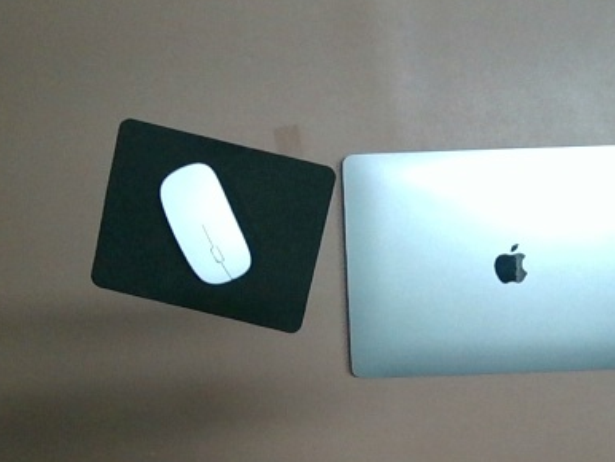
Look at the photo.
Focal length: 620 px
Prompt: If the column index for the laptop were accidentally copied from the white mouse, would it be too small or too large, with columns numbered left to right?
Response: too small

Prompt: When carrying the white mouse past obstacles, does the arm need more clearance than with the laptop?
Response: no

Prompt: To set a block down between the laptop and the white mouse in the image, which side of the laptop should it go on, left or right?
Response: left

